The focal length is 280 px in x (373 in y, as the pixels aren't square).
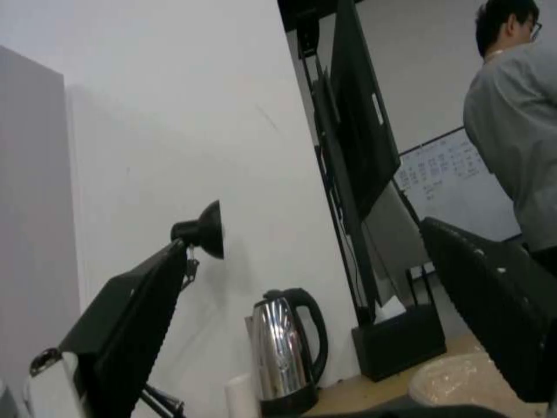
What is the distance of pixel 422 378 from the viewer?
15.89 inches

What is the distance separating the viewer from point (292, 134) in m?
0.927

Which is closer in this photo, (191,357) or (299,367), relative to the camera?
(299,367)

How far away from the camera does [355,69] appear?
927mm

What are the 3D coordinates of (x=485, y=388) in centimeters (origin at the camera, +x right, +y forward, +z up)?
(27.6, 37.1, -17.3)

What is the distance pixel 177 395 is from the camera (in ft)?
2.723

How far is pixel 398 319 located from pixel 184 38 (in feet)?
3.267

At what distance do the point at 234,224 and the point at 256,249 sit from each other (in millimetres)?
95

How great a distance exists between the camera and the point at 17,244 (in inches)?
29.40

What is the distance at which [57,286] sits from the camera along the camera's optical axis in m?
0.831

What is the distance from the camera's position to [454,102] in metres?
2.945

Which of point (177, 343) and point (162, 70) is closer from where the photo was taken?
point (177, 343)

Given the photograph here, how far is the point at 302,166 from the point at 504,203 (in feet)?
8.280

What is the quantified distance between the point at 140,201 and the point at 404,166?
7.883 ft

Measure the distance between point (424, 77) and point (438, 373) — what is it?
3.209m

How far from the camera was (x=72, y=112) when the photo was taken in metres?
1.013

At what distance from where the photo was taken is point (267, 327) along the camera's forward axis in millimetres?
708

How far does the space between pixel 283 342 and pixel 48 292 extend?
0.691 metres

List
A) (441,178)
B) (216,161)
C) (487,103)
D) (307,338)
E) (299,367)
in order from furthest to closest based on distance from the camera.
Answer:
(441,178) → (487,103) → (216,161) → (307,338) → (299,367)

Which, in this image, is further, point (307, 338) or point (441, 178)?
point (441, 178)

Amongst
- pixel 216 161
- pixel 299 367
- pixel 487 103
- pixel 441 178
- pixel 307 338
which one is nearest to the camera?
pixel 299 367

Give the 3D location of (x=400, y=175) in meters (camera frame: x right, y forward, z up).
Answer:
(1.149, 2.644, 0.275)

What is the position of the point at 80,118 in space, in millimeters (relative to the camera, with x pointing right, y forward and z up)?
(-721, 1006, 263)
